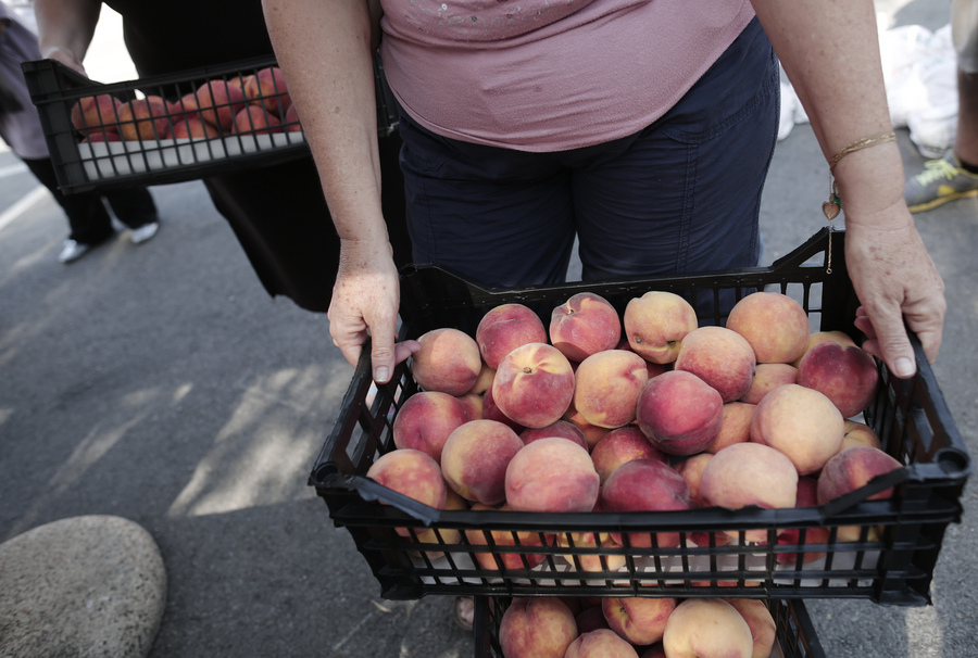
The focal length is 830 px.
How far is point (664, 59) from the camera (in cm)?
73.8
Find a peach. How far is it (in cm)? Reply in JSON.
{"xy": [749, 480], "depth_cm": 62.7}
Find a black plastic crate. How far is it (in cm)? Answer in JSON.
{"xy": [685, 566], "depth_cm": 61.0}
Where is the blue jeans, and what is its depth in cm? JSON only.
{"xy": [605, 188], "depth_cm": 83.7}
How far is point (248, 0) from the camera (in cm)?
109.2
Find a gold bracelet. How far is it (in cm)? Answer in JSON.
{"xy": [834, 188], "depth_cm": 69.8}
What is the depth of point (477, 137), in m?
0.80
